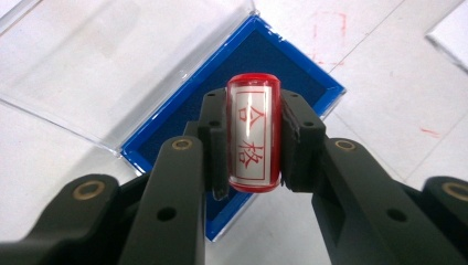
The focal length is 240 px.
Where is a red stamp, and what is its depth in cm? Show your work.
Position in the image: (254, 141)
Edges: (253, 73), (253, 192)
Apparent size = 192 − 73 = 119 px
True size ≈ 4.9 cm
Distance from the camera = focal length × true size / apparent size = 240 × 4.9 / 119 = 9.9 cm
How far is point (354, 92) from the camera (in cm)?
17.8
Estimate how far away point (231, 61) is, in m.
0.164
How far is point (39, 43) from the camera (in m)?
0.178
